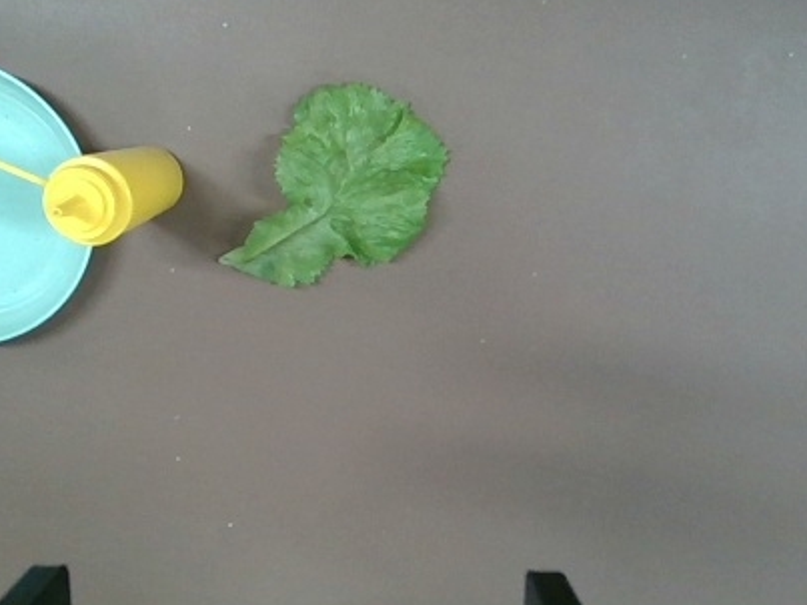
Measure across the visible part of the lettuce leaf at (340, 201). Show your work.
Physical size: about 14.4 cm
Endpoints: (301, 283), (392, 98)
Size in the image = sqrt((392 - 301)^2 + (283 - 98)^2) = 206 px
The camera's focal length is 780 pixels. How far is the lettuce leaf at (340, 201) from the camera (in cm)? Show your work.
Depth = focal length * physical size / size in the image = 780 * 14.4 / 206 = 54.5 cm
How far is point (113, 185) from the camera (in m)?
0.406
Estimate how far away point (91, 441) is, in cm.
59.4
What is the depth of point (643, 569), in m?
0.614
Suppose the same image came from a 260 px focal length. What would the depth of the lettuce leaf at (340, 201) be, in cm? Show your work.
Depth = focal length * physical size / size in the image = 260 * 14.4 / 206 = 18.2 cm
